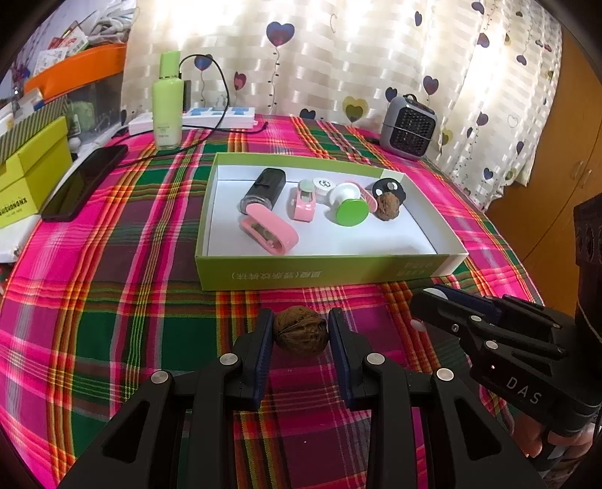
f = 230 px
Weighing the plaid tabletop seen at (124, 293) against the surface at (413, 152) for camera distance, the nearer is the plaid tabletop seen at (124, 293).
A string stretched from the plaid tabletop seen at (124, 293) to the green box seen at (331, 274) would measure 15.4 cm.
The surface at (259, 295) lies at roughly 15.7 cm from the camera.
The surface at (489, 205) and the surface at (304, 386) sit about 112.0 cm from each other.
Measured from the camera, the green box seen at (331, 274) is 16.1 cm away.
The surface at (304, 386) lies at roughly 12.2 cm from the camera.
